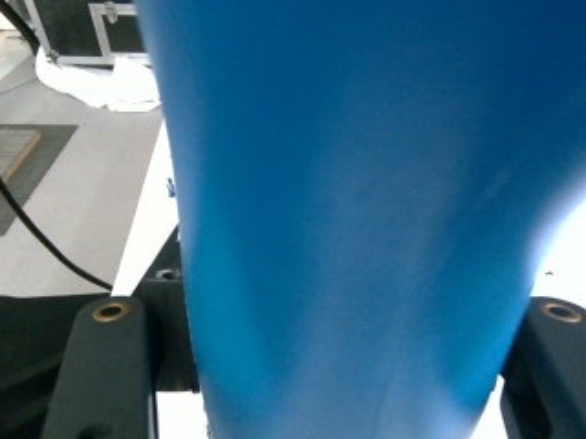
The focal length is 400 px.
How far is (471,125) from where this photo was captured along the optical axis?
0.128 ft

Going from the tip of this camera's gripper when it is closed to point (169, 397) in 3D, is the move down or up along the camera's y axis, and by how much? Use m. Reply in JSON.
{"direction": "down", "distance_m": 0.076}

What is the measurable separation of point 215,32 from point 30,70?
2490mm

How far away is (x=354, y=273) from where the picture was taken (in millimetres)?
50

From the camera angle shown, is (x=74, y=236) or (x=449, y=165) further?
(x=74, y=236)

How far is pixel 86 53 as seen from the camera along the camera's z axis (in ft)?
6.102

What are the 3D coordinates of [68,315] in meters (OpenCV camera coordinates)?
(-0.200, 0.086, 0.344)

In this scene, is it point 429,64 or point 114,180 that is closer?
point 429,64

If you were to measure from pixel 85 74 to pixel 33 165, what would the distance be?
0.642 metres

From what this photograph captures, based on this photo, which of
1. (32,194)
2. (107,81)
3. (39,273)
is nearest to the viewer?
(39,273)

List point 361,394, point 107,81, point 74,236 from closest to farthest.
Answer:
point 361,394
point 74,236
point 107,81

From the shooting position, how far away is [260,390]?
6.5cm

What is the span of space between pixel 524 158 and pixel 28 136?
1847mm

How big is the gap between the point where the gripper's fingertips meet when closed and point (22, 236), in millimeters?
1322

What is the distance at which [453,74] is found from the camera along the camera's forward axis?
36 mm

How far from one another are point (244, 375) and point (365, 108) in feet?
0.155

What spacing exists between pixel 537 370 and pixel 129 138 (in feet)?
5.509

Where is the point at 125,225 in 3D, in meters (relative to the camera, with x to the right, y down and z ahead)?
(-0.519, 0.020, 1.204)

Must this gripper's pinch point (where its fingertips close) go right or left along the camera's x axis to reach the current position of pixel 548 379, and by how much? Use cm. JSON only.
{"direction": "right", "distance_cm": 3.6}

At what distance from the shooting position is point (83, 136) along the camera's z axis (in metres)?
1.552

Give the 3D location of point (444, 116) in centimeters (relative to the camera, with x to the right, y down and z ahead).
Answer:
(1.4, -1.0, 3.8)

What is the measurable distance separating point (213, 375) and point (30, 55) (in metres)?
2.681

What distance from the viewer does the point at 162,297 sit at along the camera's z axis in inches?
3.20

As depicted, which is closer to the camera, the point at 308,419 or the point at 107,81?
the point at 308,419

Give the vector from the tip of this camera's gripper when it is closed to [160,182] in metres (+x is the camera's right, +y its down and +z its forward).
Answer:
(-0.102, -0.035, 0.181)

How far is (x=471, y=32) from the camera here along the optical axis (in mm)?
34

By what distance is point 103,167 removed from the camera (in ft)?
4.634
